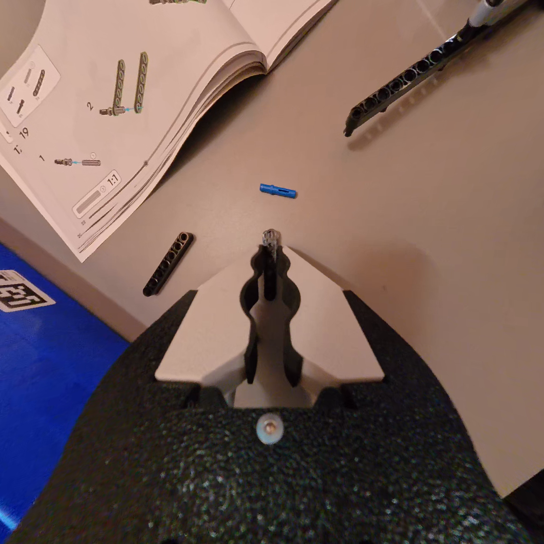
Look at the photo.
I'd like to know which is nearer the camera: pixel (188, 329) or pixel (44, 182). Pretty sure it's pixel (188, 329).
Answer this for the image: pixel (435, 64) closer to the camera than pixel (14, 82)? yep
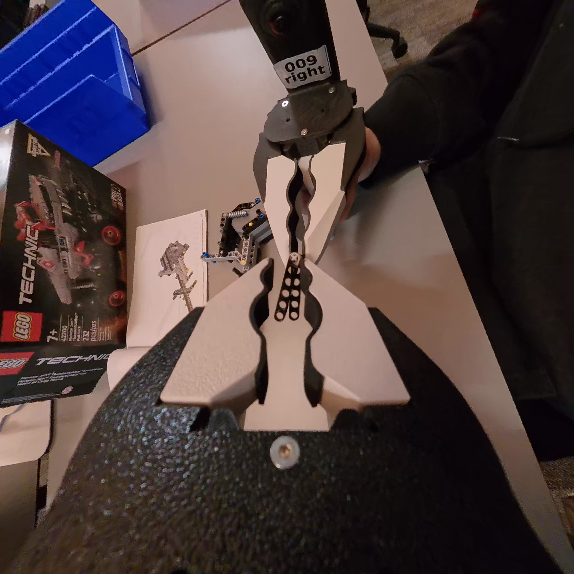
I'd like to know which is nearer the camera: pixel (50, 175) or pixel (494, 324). Pretty sure it's pixel (494, 324).
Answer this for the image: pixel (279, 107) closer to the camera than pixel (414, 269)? yep
